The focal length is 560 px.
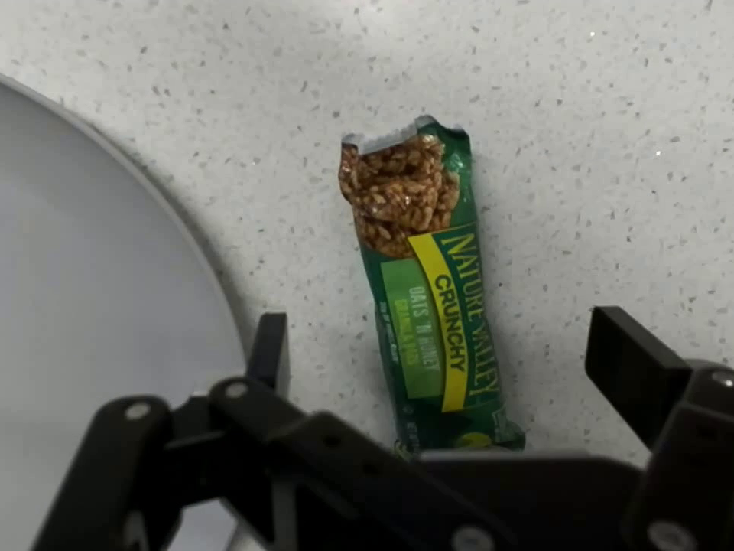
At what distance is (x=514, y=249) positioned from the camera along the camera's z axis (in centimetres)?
21.9

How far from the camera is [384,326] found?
199mm

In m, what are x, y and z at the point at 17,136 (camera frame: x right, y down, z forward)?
(-0.118, -0.047, 0.181)

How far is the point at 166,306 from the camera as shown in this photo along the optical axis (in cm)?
20.3

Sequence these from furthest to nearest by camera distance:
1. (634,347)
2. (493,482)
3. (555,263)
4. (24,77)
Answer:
1. (555,263)
2. (24,77)
3. (634,347)
4. (493,482)

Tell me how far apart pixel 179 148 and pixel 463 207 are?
102mm

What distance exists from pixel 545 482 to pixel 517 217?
0.14m

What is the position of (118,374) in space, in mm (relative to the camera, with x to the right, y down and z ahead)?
(-95, 38, 209)

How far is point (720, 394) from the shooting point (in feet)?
0.36

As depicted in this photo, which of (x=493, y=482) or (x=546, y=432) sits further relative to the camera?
(x=546, y=432)

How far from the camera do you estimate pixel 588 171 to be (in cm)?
21.5

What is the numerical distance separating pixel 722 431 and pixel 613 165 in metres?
0.14

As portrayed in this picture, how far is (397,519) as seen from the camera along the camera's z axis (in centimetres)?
7.4

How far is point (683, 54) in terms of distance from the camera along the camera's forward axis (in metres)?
0.21

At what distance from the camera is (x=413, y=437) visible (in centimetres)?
21.0

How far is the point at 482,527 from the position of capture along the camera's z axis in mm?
72

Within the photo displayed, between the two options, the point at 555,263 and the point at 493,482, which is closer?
the point at 493,482

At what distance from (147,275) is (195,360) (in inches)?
1.44

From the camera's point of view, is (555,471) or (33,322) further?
(33,322)

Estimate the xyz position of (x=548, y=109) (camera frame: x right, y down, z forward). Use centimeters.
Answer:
(6.6, -6.1, 20.8)

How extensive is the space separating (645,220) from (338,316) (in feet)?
0.41

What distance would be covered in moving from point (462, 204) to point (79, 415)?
0.540 ft

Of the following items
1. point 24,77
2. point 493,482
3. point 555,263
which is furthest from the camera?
point 555,263
